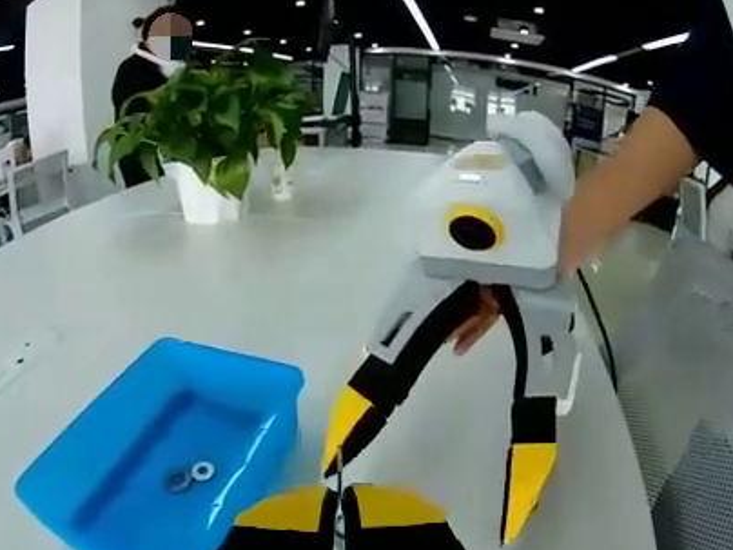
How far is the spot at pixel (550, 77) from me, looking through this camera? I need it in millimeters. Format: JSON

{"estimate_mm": 5048}

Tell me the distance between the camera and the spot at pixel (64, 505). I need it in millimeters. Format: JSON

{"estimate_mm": 146}

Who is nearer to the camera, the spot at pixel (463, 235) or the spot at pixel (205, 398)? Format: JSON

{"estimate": "spot at pixel (463, 235)"}

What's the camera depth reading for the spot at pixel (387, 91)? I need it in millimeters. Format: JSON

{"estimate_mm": 5901}

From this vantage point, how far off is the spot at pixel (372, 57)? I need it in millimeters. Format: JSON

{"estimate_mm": 5702}

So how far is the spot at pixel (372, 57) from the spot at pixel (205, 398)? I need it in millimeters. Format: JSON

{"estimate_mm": 6614}

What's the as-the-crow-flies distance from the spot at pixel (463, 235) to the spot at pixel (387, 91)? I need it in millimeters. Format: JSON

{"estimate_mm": 6499}

